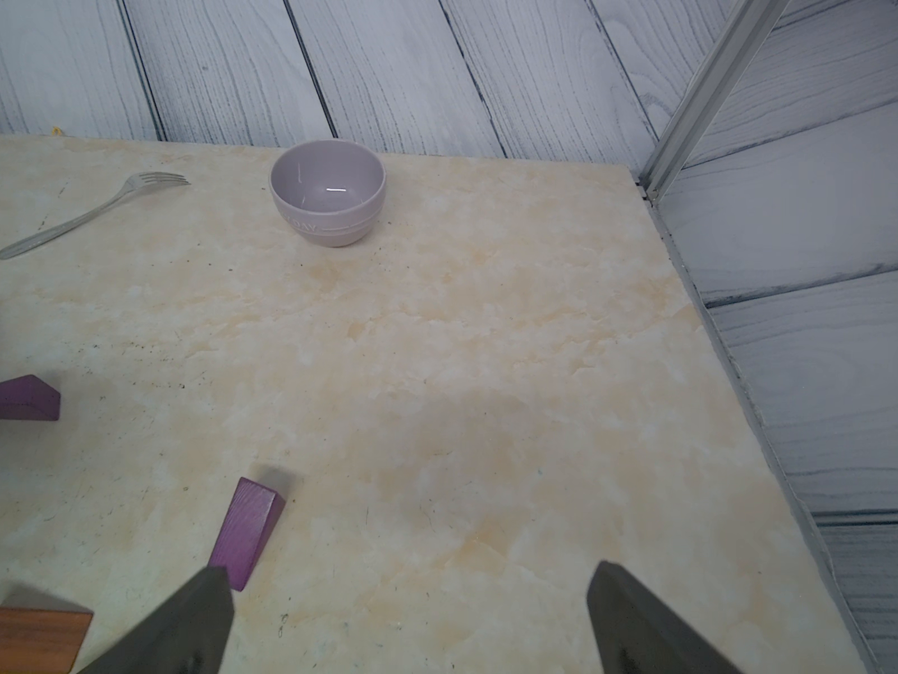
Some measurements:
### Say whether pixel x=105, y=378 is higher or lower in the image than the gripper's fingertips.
Pixel x=105, y=378 is higher in the image.

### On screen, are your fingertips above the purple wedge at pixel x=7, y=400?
No.

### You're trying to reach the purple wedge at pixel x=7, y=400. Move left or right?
In this image, the purple wedge at pixel x=7, y=400 sits on the gripper's left.

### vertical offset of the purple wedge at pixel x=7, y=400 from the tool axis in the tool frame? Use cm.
The gripper's vertical error to the purple wedge at pixel x=7, y=400, expressed in its own frame, is 6.0 centimetres down.

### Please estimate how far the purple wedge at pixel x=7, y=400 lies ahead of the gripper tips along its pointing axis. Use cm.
The approach-axis offset between the TCP and the purple wedge at pixel x=7, y=400 is 16.9 centimetres.

